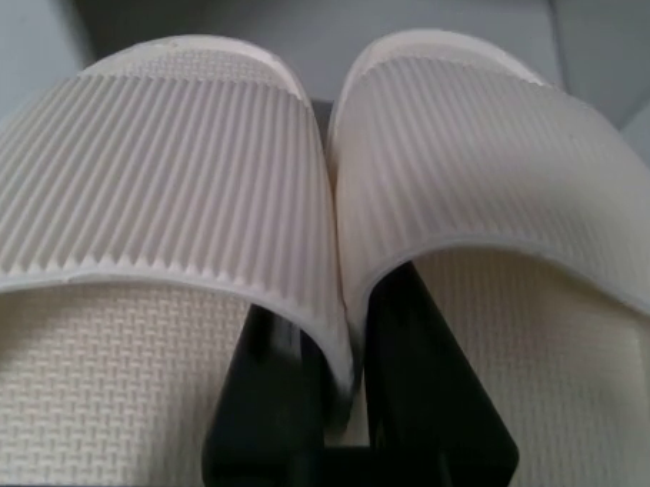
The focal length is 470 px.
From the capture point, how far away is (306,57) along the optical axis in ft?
1.022

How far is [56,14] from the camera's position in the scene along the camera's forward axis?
0.185 m

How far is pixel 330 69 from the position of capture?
12.20 inches

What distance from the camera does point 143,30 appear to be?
1.045 feet

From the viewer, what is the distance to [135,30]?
0.318 metres
